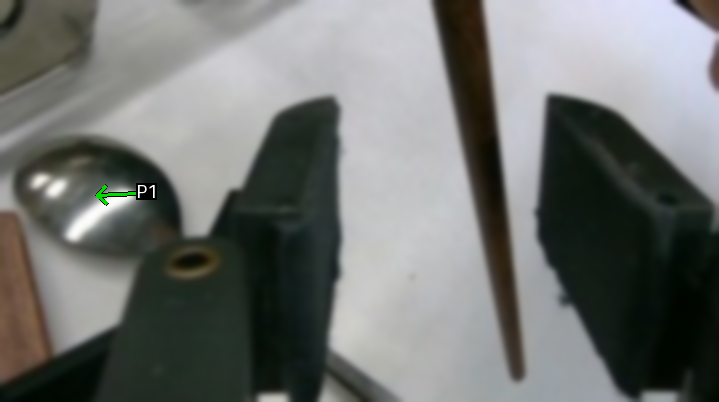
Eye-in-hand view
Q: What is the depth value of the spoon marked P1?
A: 19.7 centimetres
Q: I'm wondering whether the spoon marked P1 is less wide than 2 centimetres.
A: No
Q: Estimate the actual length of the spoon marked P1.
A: 4.8 centimetres
